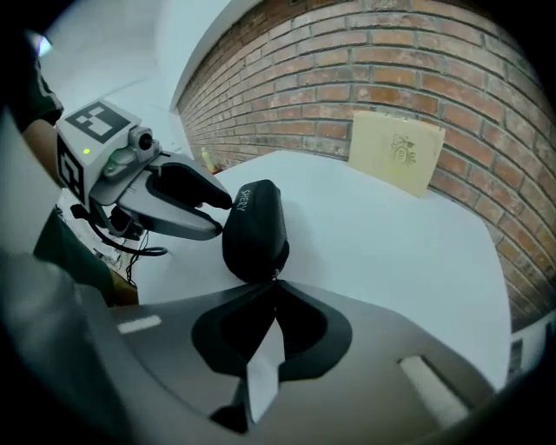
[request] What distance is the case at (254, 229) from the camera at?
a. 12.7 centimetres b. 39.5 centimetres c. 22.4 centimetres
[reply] a.
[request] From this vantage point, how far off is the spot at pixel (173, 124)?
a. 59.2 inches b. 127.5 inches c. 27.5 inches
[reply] a.
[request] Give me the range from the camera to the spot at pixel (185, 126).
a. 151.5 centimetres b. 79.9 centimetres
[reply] a.
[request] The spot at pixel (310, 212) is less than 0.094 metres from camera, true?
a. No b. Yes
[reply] a.
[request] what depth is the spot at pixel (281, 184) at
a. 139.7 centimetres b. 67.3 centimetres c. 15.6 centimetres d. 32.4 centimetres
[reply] d.
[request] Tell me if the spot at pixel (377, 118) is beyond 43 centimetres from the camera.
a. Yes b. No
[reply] b.
